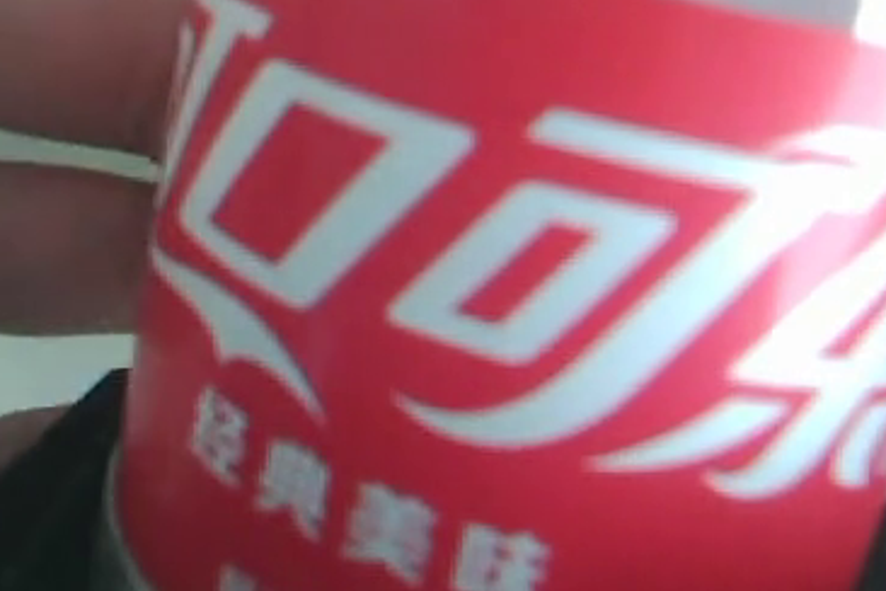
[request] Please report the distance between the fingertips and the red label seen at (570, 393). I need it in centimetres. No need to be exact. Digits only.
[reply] 6
